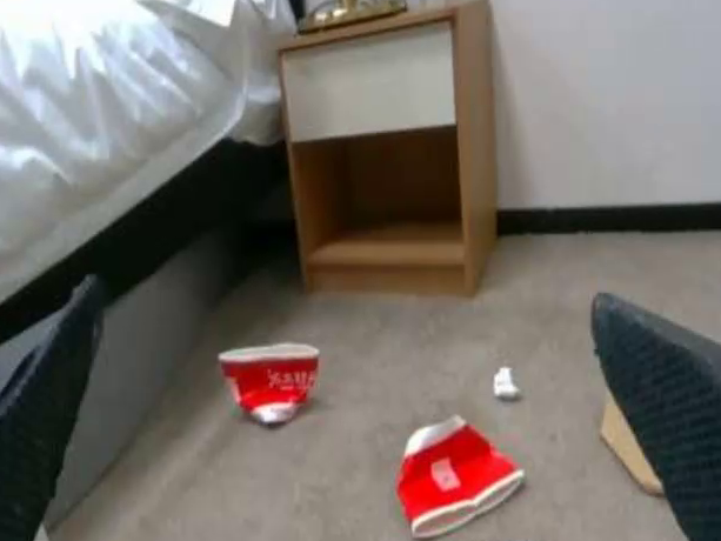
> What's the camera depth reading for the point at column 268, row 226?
1.62 meters
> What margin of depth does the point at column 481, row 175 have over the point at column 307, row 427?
0.35 meters
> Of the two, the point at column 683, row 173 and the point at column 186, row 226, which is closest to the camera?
the point at column 186, row 226
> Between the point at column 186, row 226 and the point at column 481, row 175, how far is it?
0.61 meters
